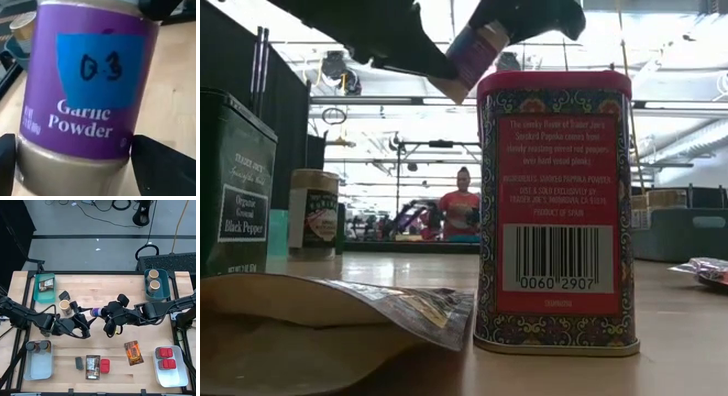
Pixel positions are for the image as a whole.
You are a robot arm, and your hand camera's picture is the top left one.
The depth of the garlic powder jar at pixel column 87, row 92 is 0.088 metres.
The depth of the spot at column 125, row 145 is 0.100 metres.
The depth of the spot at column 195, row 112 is 0.375 metres.
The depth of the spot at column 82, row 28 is 0.084 metres.
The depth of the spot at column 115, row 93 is 0.091 metres.
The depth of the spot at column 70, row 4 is 0.084 metres.
